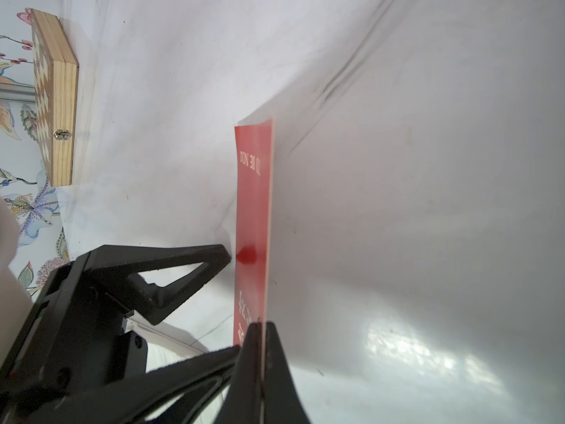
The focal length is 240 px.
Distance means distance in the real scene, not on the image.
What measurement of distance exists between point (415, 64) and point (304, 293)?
0.329 feet

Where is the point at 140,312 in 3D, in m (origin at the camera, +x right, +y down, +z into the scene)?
(-0.092, 0.061, 0.147)

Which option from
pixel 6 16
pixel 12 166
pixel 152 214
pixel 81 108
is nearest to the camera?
pixel 152 214

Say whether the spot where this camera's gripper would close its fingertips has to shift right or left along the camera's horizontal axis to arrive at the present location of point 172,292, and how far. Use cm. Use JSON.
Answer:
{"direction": "left", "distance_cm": 6.6}

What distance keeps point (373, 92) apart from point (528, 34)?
3.8 cm

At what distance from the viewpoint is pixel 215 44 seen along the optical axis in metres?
0.131

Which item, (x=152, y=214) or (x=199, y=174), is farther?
(x=152, y=214)

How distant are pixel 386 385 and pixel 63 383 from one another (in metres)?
0.134

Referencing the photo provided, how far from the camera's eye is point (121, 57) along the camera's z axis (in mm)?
210

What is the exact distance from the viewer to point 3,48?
414mm

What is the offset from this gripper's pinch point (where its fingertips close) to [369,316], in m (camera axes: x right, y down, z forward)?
(0.045, -0.006, 0.010)

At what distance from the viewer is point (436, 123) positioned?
8.1cm

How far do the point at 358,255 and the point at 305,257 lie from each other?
1.07 inches

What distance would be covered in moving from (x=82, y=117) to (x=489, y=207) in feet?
1.466

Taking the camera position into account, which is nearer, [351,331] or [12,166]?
[351,331]

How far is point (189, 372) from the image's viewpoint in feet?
0.295

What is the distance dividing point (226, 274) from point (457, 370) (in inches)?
4.86

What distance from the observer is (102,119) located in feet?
0.866

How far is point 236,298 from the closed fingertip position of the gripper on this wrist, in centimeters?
6.0

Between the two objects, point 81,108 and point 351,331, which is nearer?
point 351,331

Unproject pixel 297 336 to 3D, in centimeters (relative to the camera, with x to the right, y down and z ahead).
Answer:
(0.7, 6.3, 13.3)

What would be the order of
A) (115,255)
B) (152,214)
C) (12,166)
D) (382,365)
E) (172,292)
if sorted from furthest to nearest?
(12,166)
(152,214)
(172,292)
(115,255)
(382,365)

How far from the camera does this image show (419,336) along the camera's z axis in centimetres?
9.6

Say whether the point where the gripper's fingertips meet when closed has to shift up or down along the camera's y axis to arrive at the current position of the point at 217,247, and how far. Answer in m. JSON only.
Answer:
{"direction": "up", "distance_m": 0.028}

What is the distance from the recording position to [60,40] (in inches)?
11.79

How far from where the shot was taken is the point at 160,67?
17.1 cm

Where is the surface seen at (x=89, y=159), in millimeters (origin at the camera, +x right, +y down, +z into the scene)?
(-288, -73, 324)
